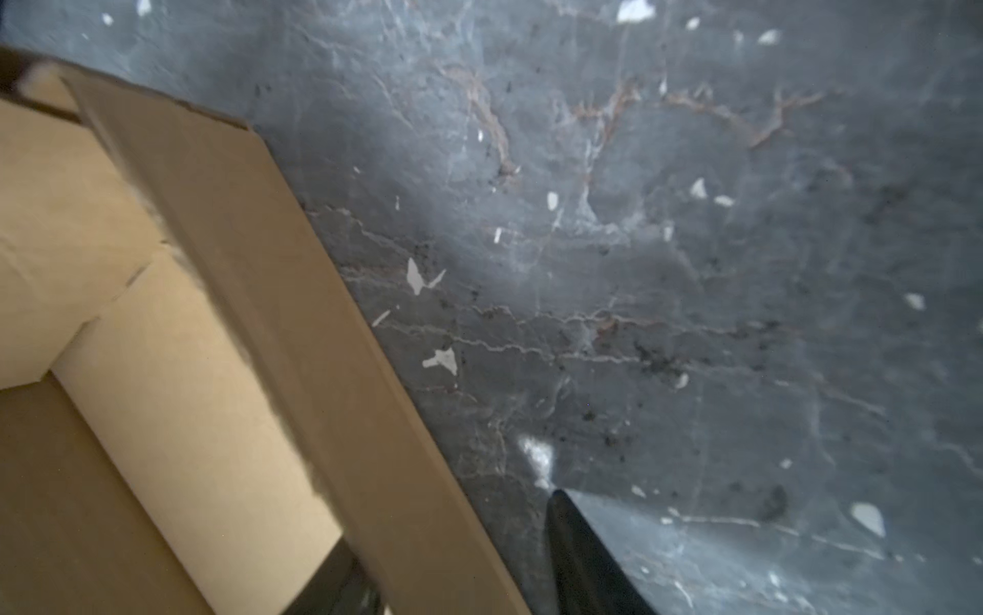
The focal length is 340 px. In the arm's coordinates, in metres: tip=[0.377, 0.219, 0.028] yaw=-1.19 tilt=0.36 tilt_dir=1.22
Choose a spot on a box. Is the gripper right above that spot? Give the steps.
Box: at (186, 334)
Going straight down, the gripper lands at: (479, 467)
Offset right in the image ≈ -0.109 m
Offset up in the image ≈ 0.034 m
Image right, in the arm's axes = (cos(yaw), sin(yaw)) = (cos(-1.19), sin(-1.19)) = (0.372, -0.928)
Image up, in the arm's axes = (-sin(yaw), cos(yaw)) = (0.928, 0.372)
Move = offset right × image right + offset up × image up = -0.109 × (0.372, -0.928) + 0.034 × (0.928, 0.372) = (-0.009, 0.114) m
New position = tip + move = (0.377, 0.219) + (-0.009, 0.114) = (0.368, 0.333) m
Length of the move = √((-0.009)² + 0.114²) = 0.114 m
Lined up (within 0.02 m)? 0.114 ≥ 0.02, so no
